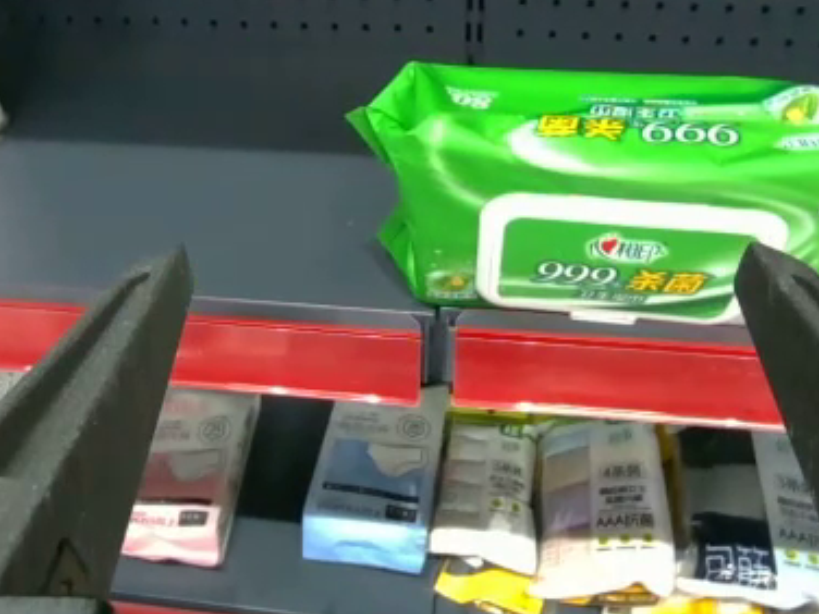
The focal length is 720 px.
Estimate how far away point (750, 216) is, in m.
0.262
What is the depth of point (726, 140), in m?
0.261
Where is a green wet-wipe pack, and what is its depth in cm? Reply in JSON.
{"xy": [593, 183], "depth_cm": 26.0}
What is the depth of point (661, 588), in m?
0.606
